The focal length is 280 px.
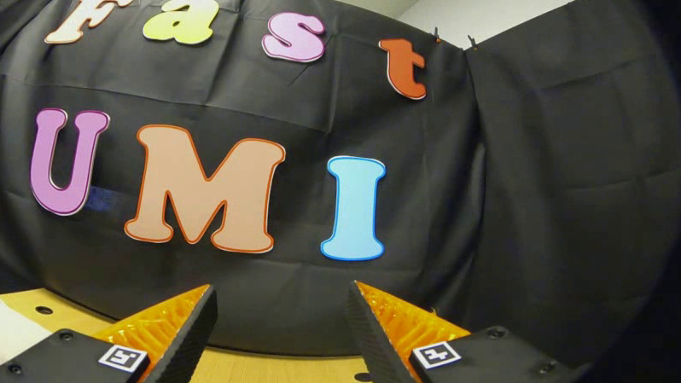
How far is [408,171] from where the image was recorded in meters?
0.81

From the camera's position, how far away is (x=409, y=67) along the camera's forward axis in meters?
0.87

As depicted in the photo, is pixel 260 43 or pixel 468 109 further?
pixel 468 109

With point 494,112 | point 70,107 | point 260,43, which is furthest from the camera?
point 494,112

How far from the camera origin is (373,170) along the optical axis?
75.8 centimetres

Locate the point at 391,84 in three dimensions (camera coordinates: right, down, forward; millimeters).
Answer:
(179, -385, 816)

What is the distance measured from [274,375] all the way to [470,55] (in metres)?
1.58

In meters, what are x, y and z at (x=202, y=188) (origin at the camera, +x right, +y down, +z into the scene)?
(-0.312, -0.005, 0.568)

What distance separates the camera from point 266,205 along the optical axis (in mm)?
635

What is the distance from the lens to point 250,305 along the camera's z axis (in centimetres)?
61.6

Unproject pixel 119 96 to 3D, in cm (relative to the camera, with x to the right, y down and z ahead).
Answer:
(-52.0, -25.5, 45.7)

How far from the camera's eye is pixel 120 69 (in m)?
0.45

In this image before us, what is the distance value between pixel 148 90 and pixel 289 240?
0.56 m

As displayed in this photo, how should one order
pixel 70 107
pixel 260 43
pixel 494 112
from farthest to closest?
1. pixel 494 112
2. pixel 260 43
3. pixel 70 107

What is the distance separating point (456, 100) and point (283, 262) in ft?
3.01

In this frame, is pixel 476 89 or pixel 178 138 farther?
pixel 476 89

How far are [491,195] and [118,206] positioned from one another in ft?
3.89

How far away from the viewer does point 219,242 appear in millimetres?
584

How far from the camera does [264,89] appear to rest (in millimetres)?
640

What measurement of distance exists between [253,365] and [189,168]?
2.008ft

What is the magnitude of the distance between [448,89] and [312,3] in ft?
2.05

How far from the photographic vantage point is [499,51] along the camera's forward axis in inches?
38.20

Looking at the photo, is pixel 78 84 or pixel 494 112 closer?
pixel 78 84
